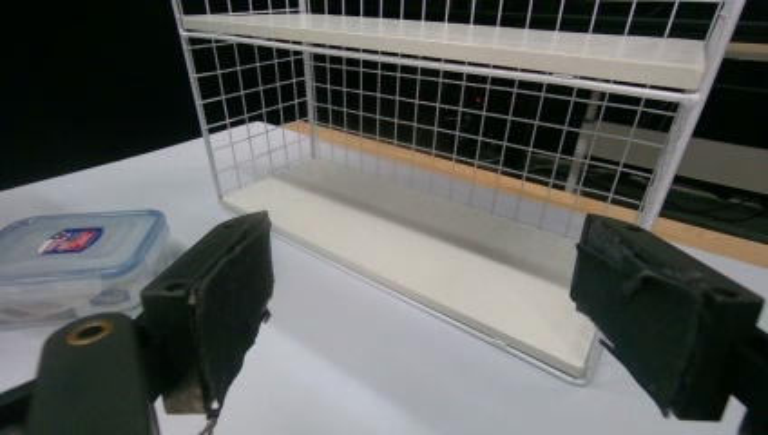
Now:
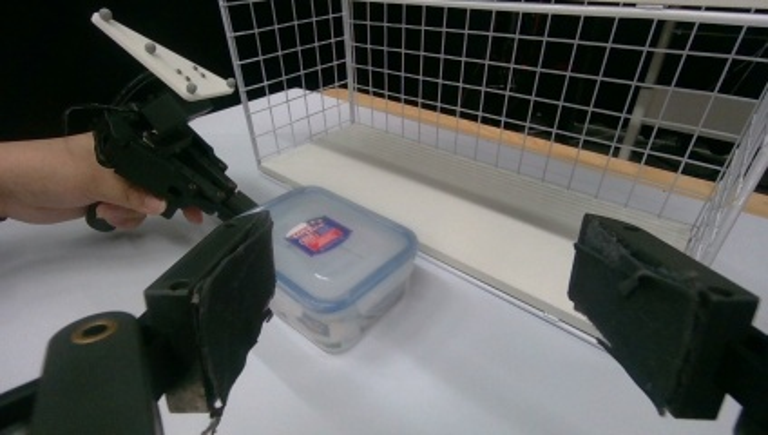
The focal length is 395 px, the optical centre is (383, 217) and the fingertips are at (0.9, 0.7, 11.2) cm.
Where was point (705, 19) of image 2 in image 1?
[613, 90]
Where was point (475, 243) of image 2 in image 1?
[430, 274]
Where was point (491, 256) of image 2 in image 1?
[445, 286]
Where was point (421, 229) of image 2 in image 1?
[378, 261]
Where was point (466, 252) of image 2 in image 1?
[422, 283]
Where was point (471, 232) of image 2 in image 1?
[427, 264]
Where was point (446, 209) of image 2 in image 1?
[403, 242]
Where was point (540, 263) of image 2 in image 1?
[491, 292]
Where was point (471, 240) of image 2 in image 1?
[427, 271]
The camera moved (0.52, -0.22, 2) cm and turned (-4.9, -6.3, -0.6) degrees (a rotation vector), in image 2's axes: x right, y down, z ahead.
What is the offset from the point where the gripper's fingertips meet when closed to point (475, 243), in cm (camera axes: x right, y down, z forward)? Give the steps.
In image 1: (430, 274)
Lens distortion: small
Corrected for the turn = (430, 274) rotated by (4.9, 6.3, 0.6) degrees = (474, 241)
Disparity in y = 241 - 243 = -2 px, too small to triangulate
Depth ~ 31.7 cm
Right of the camera = (x - centre x) * depth / focal length = (475 - 383) * 31.7 / 395 = 7.4 cm
Down from the camera = (y - centre y) * depth / focal length = (243 - 217) * 31.7 / 395 = 2.1 cm
From the fingertips = (right, down, depth) - fingertips = (7.4, 2.1, 31.7) - (0.9, 0.7, 11.2) = (6.5, 1.4, 20.5) cm
Between the fingers? no
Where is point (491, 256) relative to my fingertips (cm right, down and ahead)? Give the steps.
In image 1: (445, 286)
Lens distortion: small
Corrected for the turn = (445, 286) rotated by (4.9, 6.3, 0.6) degrees = (489, 254)
Disparity in x = 489 - 491 = -2 px, too small to triangulate
Depth ~ 30.4 cm
Right of the camera = (x - centre x) * depth / focal length = (491 - 383) * 30.4 / 395 = 8.3 cm
Down from the camera = (y - centre y) * depth / focal length = (256 - 217) * 30.4 / 395 = 3.0 cm
From the fingertips = (right, down, depth) - fingertips = (8.3, 3.0, 30.4) - (0.9, 0.7, 11.2) = (7.4, 2.3, 19.2) cm
Between the fingers? no
